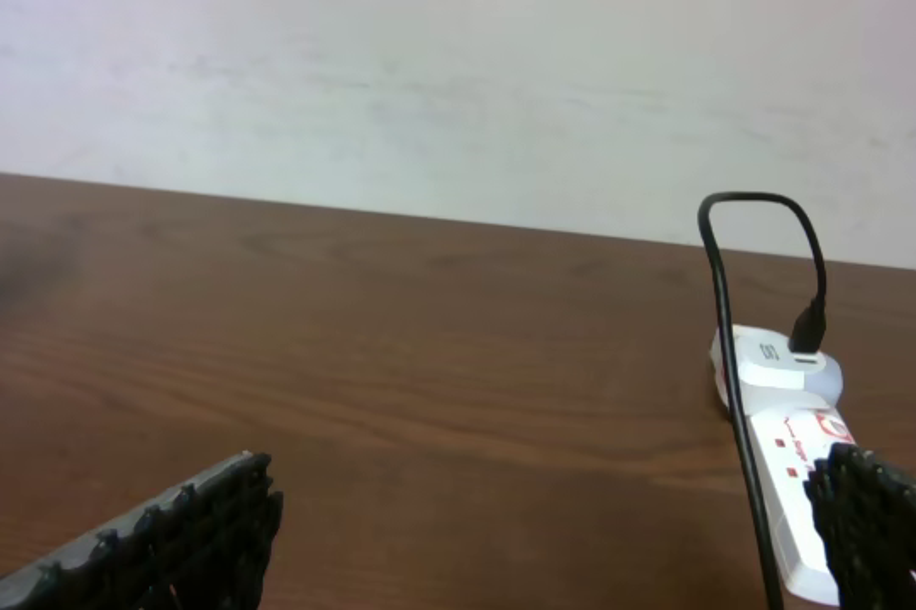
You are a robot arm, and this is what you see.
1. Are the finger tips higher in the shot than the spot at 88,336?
No.
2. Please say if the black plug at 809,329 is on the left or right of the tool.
I'd say right.
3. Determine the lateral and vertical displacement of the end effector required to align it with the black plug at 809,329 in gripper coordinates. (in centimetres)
The in-plane displacement from the gripper axis to the black plug at 809,329 amounts to 17 cm to the right and 8 cm down.
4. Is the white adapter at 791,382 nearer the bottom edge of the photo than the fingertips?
No.
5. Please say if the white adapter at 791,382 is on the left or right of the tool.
I'd say right.
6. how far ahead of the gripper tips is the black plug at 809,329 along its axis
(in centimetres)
22 cm from the fingertips.
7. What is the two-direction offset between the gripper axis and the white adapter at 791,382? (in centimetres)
It's 15 cm to the right and 10 cm down in the gripper's frame.
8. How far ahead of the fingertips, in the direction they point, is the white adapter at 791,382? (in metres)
Approx. 0.20 m.
